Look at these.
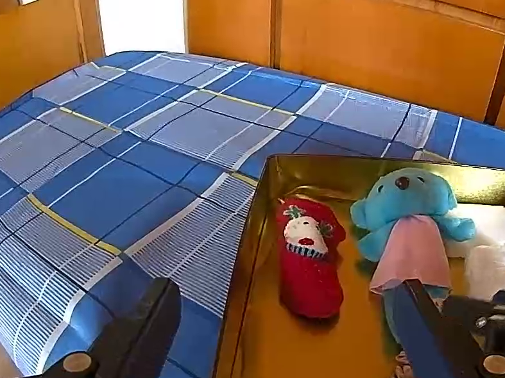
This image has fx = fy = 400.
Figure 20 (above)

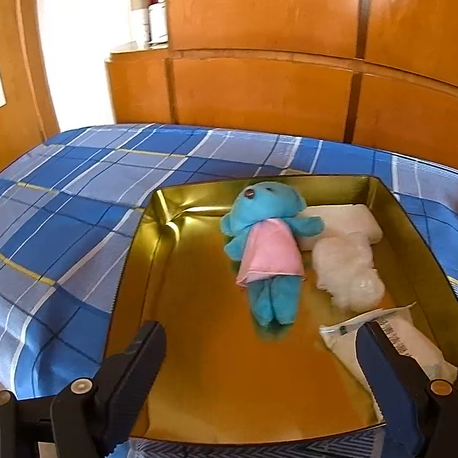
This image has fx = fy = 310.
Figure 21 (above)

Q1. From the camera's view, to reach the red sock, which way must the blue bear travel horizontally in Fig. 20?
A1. left

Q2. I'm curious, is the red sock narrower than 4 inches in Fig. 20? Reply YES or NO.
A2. YES

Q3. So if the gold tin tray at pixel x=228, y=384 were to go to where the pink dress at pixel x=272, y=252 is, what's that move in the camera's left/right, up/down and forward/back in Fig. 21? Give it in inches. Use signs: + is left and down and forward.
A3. (-1.4, -4.1, +2.1)

